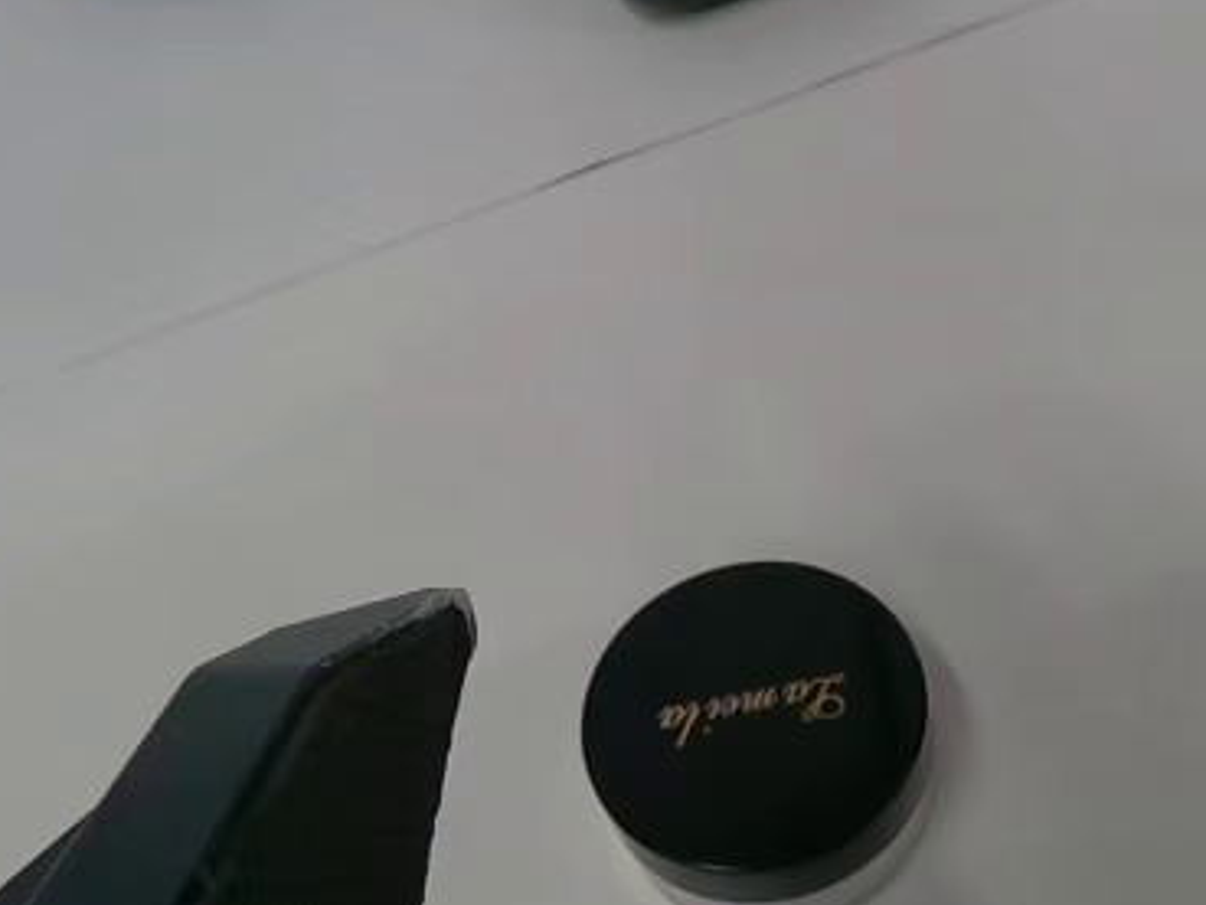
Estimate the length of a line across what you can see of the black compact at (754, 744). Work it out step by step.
Real size ≈ 5.0 cm
Edges: (583, 744), (926, 744)
Apparent size = 926 - 583 = 343 px
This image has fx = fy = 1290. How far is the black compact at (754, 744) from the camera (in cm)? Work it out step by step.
Depth = focal length × real size / apparent size = 1290 × 5.0 / 343 = 18.8 cm
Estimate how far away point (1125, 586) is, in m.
0.220
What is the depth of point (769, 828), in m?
0.176
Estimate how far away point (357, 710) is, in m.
0.078
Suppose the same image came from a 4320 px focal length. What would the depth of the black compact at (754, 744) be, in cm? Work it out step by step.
Depth = focal length × real size / apparent size = 4320 × 5.0 / 343 = 63.0 cm
